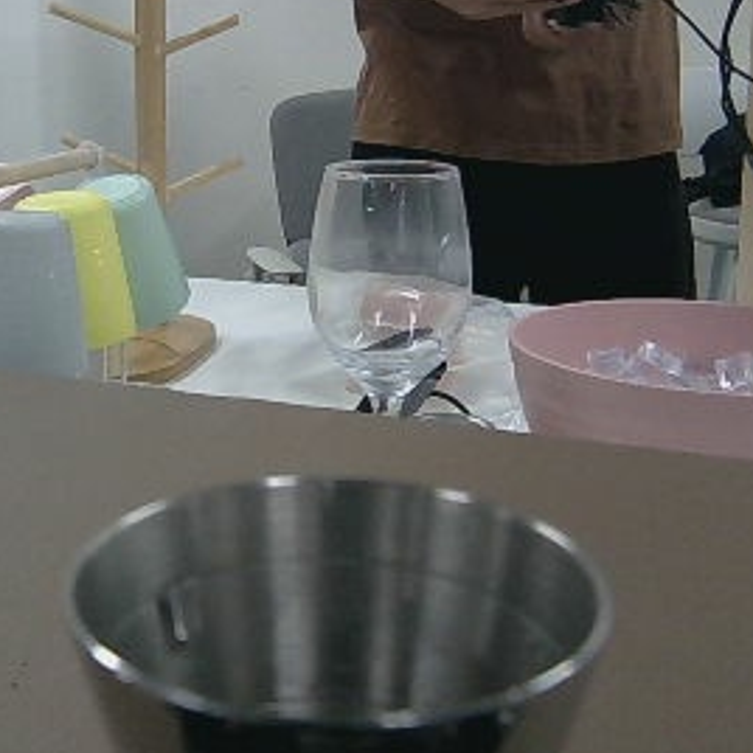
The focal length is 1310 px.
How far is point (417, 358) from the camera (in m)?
0.592
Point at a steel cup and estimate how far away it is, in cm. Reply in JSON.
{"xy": [338, 684], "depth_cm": 13.8}
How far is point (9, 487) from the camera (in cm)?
45.8
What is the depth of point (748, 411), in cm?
58.2
